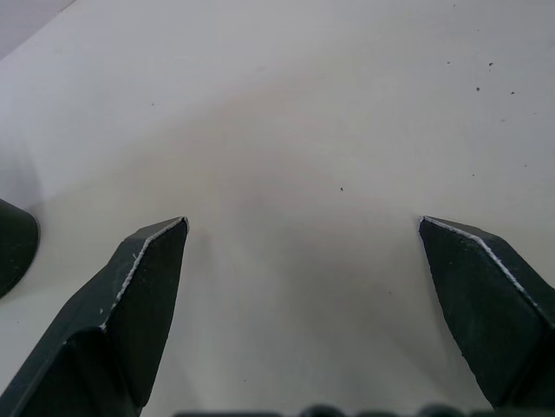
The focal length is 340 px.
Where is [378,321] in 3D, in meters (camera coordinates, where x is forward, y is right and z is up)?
(0.096, 0.029, -0.032)

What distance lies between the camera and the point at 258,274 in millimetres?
111

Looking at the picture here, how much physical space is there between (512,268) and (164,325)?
0.08 metres

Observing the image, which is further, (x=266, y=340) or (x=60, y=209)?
(x=60, y=209)

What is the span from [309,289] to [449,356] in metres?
0.04

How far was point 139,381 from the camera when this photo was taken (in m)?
0.07

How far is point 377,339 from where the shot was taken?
0.09 m

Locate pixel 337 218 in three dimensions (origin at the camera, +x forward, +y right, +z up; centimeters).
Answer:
(11.5, 2.0, -0.4)

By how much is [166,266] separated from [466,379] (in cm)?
8.1

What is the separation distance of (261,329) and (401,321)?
0.04m

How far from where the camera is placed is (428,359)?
0.09m

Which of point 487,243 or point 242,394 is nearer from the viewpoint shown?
point 487,243

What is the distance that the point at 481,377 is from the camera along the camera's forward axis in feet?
0.23

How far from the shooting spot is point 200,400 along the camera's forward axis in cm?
9.8

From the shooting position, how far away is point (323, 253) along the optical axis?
0.357 ft

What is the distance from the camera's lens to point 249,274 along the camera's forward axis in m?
0.11

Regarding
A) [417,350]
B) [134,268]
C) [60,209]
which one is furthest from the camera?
[60,209]

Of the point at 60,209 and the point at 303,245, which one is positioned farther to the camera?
the point at 60,209

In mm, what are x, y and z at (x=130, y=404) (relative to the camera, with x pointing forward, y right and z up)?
(65, -28, -38)

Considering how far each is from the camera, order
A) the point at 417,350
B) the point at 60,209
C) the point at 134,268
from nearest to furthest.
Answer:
the point at 134,268
the point at 417,350
the point at 60,209

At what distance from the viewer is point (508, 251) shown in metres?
0.07

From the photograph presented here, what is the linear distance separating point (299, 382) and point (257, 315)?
2.2cm

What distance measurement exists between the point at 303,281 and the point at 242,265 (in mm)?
22
